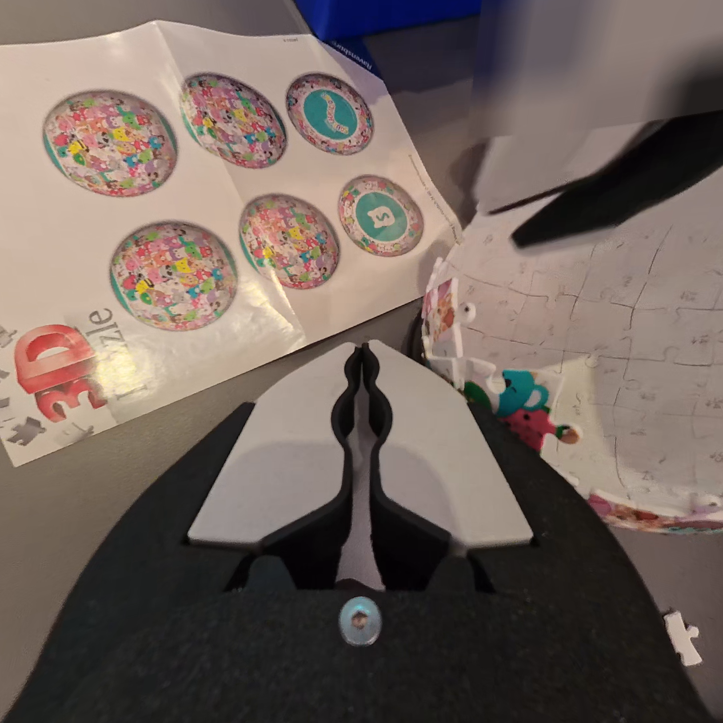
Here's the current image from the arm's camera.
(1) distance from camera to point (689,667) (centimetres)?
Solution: 19.4 centimetres
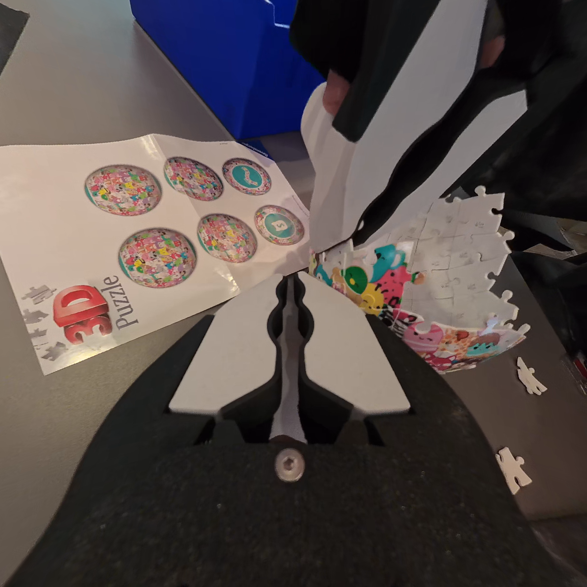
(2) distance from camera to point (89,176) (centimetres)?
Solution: 16.8 centimetres
